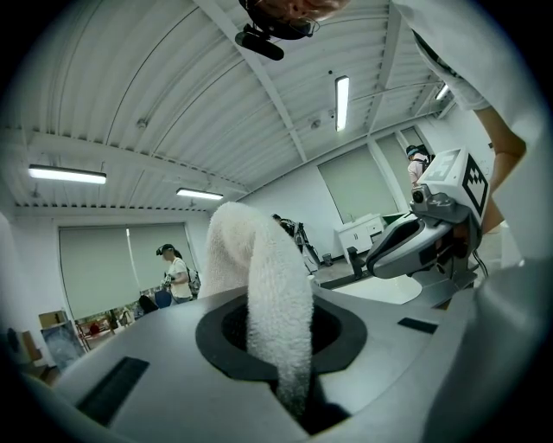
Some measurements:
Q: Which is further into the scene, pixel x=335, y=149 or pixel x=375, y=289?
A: Pixel x=335, y=149 is further.
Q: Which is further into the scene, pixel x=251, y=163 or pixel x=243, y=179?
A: Pixel x=243, y=179 is further.
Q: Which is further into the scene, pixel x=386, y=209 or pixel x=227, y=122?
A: Pixel x=386, y=209 is further.
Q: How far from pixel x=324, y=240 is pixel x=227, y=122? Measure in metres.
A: About 3.60 m, straight-line.
